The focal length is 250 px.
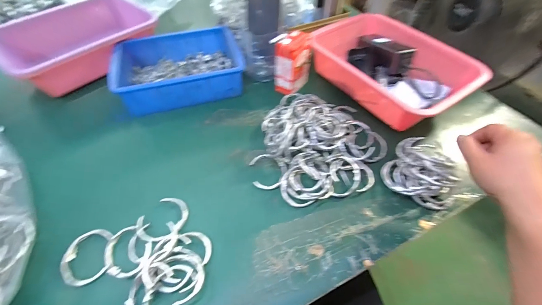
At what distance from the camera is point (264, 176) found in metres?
0.403

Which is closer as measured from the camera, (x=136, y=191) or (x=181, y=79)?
(x=136, y=191)

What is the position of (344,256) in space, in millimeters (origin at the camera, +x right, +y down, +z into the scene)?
(98, 140, 329)

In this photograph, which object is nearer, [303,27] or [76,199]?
[76,199]

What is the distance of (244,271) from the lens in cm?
31.6

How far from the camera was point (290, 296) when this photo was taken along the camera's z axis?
0.994ft

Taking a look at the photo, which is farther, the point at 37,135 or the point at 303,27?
the point at 303,27

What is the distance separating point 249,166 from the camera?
0.415m

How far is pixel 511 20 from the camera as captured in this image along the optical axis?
55.9 cm

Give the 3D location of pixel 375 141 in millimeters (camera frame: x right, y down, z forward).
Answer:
(186, -19, 440)

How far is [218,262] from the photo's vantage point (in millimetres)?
320

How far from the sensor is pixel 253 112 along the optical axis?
49.5 cm

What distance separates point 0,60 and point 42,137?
15.5cm

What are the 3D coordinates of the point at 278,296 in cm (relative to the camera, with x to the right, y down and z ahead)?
(0.9, 17.7, 30.2)

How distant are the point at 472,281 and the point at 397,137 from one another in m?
0.686

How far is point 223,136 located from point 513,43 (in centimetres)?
68.5

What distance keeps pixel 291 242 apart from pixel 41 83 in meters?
0.542

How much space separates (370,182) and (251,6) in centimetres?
41.1

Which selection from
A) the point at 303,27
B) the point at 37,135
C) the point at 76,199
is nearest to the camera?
the point at 76,199

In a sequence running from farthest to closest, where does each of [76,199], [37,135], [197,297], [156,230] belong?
[37,135] → [76,199] → [156,230] → [197,297]

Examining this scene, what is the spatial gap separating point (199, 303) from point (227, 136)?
26.9cm

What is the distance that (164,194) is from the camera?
388 mm

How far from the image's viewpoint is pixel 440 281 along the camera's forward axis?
0.887 m
